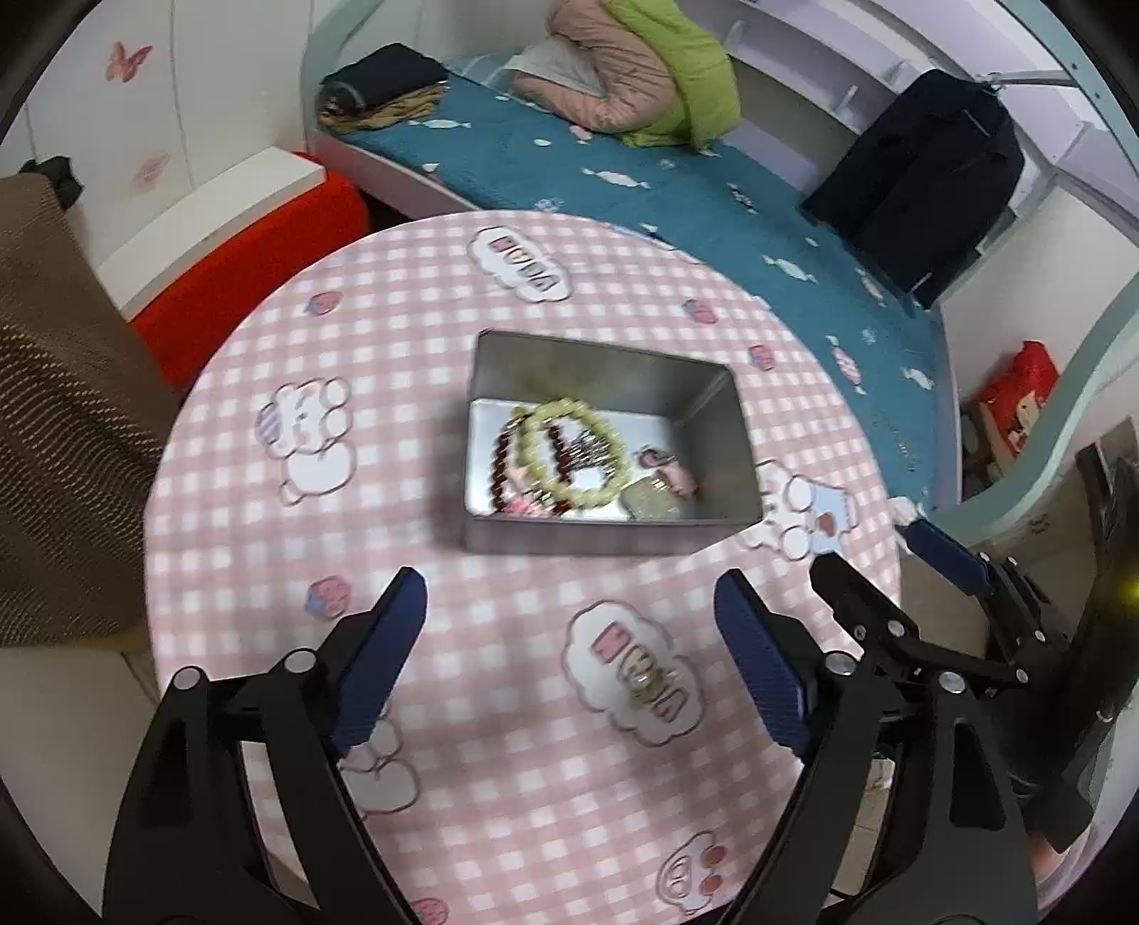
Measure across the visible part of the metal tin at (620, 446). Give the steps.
Physical size ≈ 16.0 cm
Edges: (467, 441), (751, 451)
Size in pixels = √((751 - 467)² + (451 - 441)²) = 284 px
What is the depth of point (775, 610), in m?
0.26
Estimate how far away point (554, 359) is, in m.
0.23
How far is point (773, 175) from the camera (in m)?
1.29
